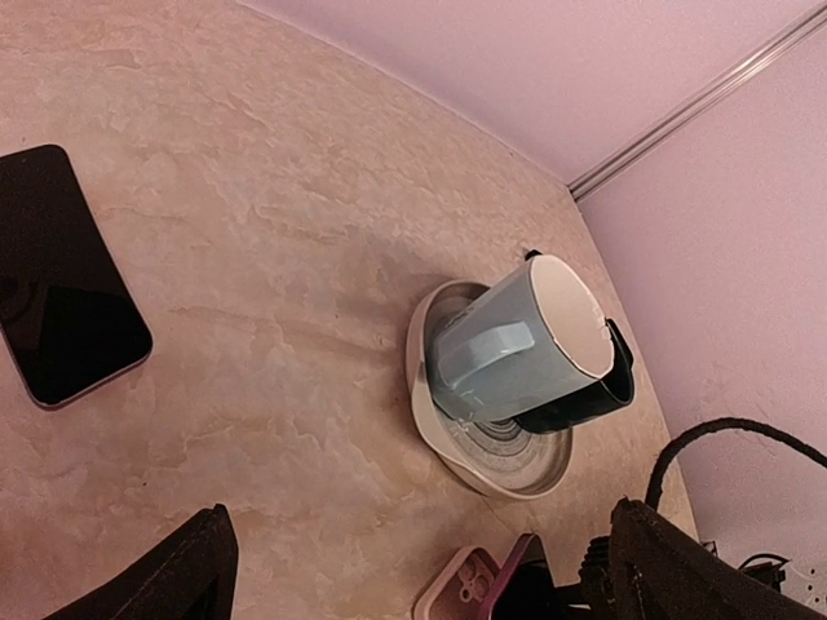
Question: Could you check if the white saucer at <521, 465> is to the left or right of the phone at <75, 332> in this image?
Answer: Right

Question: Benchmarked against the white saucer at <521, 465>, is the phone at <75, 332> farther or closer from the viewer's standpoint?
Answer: Closer

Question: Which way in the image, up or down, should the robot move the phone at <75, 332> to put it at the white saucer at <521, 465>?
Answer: Down

